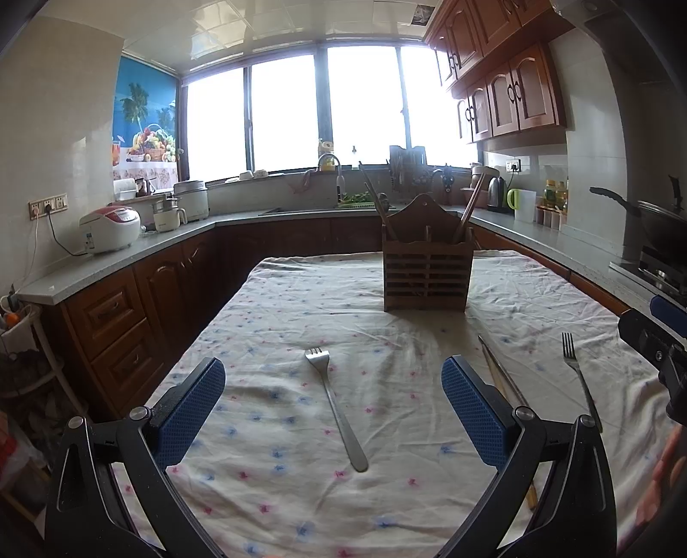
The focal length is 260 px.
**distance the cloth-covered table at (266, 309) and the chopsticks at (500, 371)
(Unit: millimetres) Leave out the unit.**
374

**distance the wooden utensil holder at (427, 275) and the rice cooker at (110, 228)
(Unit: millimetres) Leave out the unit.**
1244

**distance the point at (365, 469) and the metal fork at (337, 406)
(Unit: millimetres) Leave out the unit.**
78

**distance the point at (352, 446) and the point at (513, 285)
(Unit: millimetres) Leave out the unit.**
490

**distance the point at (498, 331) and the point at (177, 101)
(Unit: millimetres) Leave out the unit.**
2804

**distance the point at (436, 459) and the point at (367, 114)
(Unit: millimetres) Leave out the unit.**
2243

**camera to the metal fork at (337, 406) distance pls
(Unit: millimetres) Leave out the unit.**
241

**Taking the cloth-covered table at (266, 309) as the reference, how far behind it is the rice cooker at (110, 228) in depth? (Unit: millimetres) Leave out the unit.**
412

